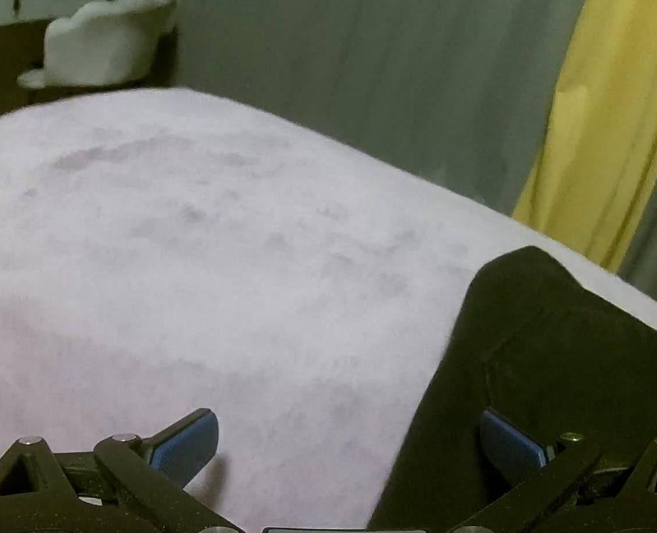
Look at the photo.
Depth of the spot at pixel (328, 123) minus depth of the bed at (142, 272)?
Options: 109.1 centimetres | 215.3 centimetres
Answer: 109.1 centimetres
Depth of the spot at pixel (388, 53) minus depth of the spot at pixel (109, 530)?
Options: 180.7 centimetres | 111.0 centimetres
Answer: 111.0 centimetres
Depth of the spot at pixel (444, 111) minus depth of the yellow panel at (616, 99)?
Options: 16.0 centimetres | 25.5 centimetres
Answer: 25.5 centimetres
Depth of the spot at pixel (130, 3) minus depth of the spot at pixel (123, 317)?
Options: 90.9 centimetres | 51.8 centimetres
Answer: 90.9 centimetres
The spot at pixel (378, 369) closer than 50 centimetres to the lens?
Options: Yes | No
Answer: Yes
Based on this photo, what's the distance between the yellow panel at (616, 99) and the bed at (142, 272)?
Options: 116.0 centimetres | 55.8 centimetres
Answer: 116.0 centimetres
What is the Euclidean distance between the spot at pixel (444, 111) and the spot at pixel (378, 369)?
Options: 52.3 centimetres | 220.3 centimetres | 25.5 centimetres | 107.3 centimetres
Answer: 107.3 centimetres
